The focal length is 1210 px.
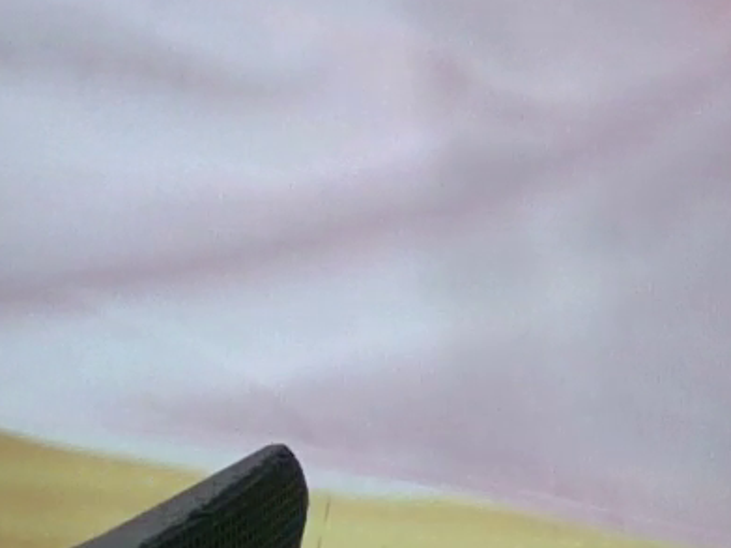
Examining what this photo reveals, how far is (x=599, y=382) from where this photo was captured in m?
0.27

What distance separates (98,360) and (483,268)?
0.372 ft

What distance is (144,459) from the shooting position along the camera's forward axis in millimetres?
335

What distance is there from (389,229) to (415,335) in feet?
0.08

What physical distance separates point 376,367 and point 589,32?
9.4cm

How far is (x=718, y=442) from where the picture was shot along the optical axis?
25.3cm

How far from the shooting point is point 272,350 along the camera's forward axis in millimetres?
308

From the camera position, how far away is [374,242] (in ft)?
0.95

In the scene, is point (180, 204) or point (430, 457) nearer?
point (430, 457)

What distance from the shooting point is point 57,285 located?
0.34m

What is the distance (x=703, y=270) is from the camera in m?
0.25

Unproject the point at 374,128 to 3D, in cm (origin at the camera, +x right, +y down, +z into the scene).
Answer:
(0.4, -3.3, 28.3)

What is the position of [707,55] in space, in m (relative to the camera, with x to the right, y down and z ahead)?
(0.070, -0.045, 0.240)

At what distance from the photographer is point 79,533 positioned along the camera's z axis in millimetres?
351

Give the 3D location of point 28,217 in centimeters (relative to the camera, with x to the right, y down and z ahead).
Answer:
(-8.2, -1.4, 33.9)

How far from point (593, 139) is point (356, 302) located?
0.235 feet

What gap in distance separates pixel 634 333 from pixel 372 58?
0.280 feet

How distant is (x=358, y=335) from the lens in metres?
0.29

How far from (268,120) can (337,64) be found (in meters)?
0.02

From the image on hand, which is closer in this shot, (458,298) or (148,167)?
(458,298)
